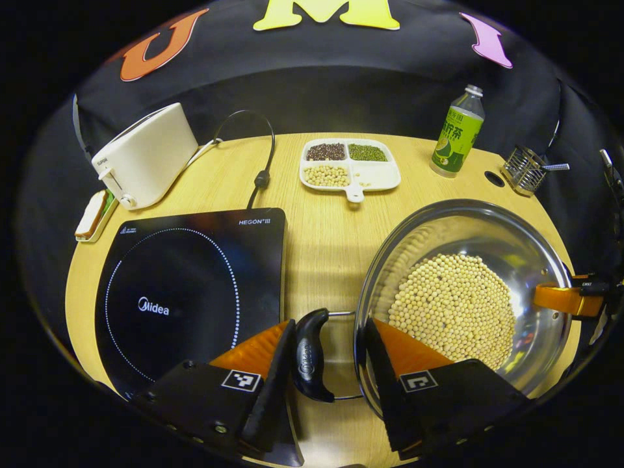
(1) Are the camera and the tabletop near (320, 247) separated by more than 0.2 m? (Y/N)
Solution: Y
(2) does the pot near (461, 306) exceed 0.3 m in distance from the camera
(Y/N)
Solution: N
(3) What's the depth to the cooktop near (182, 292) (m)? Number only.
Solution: 0.161
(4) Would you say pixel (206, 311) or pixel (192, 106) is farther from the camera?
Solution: pixel (192, 106)
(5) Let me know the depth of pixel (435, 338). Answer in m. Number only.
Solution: 0.154
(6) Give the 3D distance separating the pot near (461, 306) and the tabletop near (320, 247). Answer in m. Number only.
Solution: 0.183
